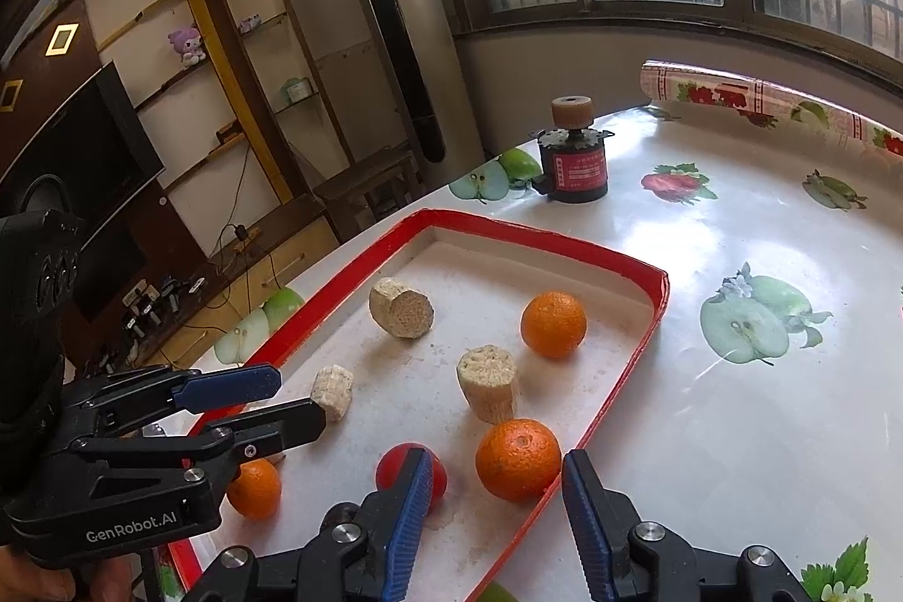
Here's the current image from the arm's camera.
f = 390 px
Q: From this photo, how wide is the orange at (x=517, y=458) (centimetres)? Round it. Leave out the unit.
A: 4
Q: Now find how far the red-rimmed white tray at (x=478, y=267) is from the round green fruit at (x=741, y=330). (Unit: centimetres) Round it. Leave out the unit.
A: 18
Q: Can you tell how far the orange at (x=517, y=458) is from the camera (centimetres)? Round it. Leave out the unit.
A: 15
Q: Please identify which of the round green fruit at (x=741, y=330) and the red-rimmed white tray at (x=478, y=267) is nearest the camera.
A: round green fruit
